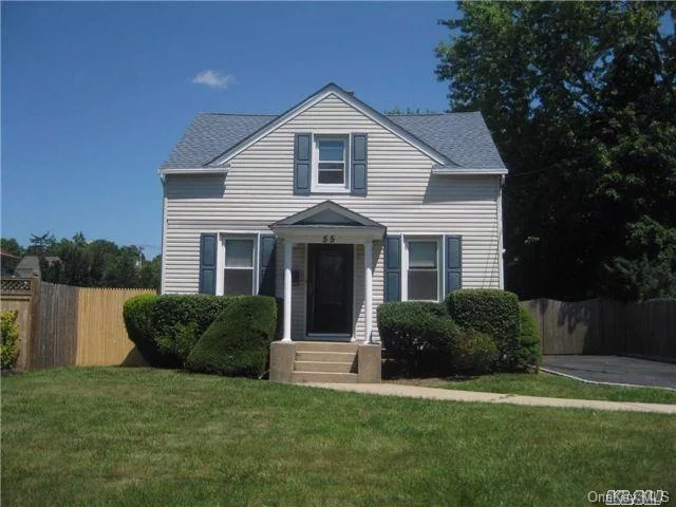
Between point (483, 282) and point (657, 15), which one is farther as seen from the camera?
point (657, 15)

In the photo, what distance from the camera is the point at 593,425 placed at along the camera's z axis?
8.94 metres

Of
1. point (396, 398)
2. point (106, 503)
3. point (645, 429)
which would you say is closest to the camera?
point (106, 503)

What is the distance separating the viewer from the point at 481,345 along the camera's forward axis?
13.9 m

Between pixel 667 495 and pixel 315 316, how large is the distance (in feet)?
37.8

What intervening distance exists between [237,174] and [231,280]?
2498 mm

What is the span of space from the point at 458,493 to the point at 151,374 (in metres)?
8.91

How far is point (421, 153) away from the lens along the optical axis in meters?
17.5

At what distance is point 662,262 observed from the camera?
23.4 m

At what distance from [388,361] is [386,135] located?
17.7ft

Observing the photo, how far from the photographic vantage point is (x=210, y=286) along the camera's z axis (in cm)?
1712

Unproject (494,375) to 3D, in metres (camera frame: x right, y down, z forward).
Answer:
(3.07, 2.38, 14.47)

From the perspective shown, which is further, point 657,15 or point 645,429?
point 657,15

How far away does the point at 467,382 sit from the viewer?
13.6 m

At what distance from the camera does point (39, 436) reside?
823 cm

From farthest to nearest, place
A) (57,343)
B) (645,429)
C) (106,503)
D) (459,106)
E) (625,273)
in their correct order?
(459,106) > (625,273) > (57,343) > (645,429) > (106,503)

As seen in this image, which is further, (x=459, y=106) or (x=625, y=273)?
(x=459, y=106)

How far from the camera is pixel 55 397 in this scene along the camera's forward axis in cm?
1089

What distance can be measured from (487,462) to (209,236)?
11.3 meters

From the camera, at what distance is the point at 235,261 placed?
1745 centimetres

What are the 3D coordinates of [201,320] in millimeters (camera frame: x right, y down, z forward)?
(-2827, 1386, 15297)

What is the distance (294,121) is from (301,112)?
287 millimetres

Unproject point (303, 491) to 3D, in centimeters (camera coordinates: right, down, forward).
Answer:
(-29, 202, 629)
